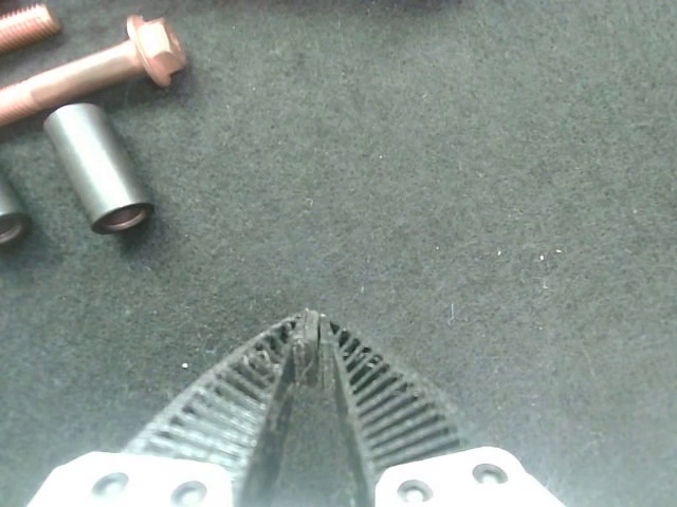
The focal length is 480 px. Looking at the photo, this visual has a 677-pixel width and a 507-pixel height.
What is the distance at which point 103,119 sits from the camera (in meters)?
0.147

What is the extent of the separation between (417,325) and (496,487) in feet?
0.234

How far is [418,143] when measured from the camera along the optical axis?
0.487 ft

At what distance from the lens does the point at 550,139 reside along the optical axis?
14.6 centimetres

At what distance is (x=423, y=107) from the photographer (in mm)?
149

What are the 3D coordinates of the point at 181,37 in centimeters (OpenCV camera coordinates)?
(-5.0, -6.8, 15.6)

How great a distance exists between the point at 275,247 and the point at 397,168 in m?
0.045

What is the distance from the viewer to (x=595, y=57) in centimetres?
14.8

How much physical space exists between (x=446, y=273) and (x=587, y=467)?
6.8cm

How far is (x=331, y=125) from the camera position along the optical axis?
15.1cm

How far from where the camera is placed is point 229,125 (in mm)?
153

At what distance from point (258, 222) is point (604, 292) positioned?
0.105m

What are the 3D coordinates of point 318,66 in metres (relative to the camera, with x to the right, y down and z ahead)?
(-0.005, -0.057, 0.153)

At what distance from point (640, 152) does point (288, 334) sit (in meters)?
0.117

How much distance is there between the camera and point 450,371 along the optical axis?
0.142 m

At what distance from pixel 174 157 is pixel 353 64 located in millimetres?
64

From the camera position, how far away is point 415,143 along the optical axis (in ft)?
0.488

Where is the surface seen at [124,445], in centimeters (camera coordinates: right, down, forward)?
(-6.4, 6.1, 14.7)
